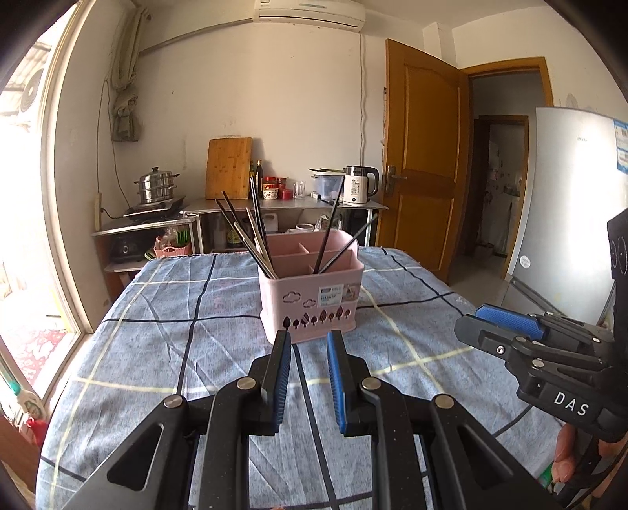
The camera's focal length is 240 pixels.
Operator: Which object lies further away from the lens, the spot at pixel (x=403, y=238) or the spot at pixel (x=316, y=439)?
Robot: The spot at pixel (x=403, y=238)
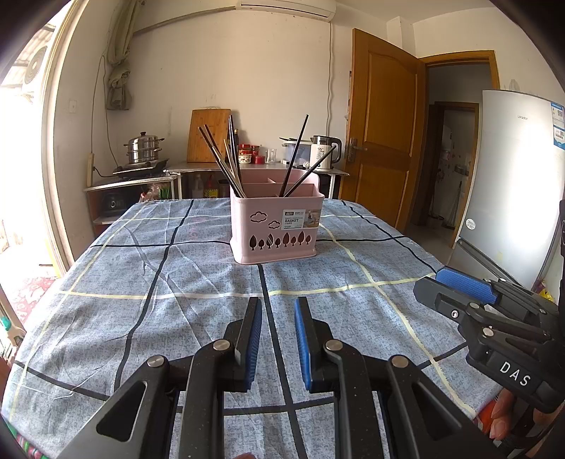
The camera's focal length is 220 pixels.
Operator: Which object lies further away from the lens, the spot at pixel (x=262, y=131) or the spot at pixel (x=162, y=208)?
Robot: The spot at pixel (x=262, y=131)
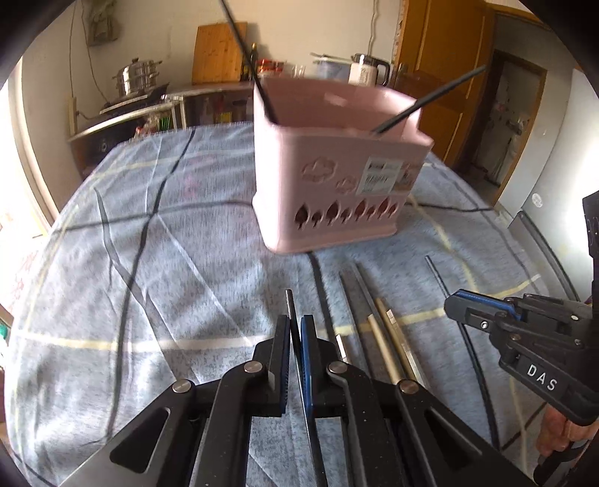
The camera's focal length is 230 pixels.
Operator: Which object lies further away from the lens, the spot at pixel (x=259, y=396) or the spot at pixel (x=426, y=251)?
Robot: The spot at pixel (x=426, y=251)
